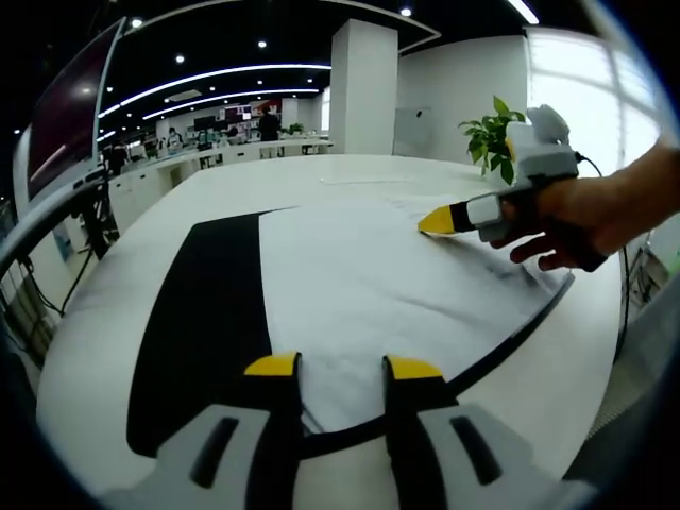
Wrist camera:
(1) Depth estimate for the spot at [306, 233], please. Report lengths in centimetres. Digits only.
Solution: 25.8
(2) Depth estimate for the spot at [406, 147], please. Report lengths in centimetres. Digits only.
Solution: 326.8
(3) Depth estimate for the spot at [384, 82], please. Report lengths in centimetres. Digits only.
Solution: 227.0
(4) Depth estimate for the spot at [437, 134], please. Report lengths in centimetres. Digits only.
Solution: 268.5
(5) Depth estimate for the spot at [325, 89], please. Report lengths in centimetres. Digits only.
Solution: 542.1
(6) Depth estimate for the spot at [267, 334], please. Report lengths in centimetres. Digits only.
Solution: 13.7
